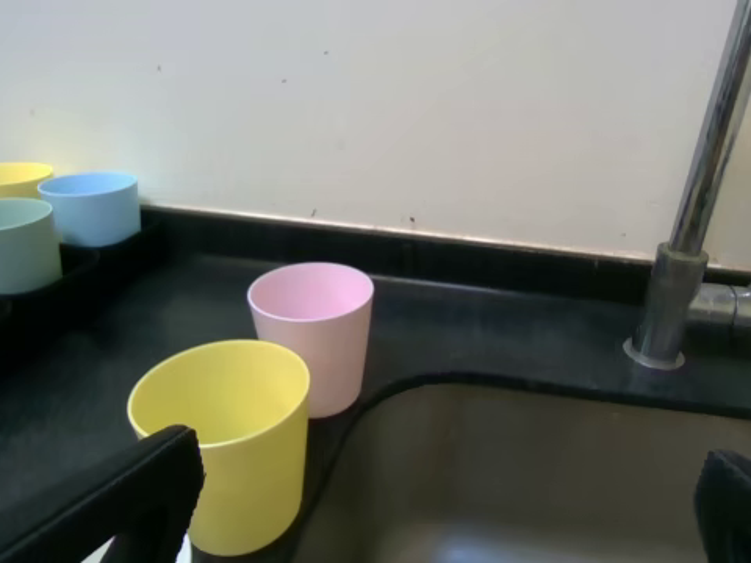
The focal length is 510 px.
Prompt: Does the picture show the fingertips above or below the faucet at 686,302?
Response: below

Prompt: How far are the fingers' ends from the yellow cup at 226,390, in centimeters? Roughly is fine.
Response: about 21 cm

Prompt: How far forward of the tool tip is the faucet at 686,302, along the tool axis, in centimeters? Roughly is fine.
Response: about 26 cm

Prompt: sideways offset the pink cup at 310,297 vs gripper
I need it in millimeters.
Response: left by 99 mm

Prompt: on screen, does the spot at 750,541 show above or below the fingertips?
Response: below

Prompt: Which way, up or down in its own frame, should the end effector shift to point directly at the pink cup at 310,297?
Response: down

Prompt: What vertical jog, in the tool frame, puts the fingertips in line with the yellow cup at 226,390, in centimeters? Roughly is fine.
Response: down by 10 cm

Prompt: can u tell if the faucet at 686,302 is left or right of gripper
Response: right

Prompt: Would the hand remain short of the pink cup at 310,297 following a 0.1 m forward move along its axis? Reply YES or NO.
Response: YES

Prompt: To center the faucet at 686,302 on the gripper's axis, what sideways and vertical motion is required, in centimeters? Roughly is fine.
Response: right by 17 cm, then down by 11 cm

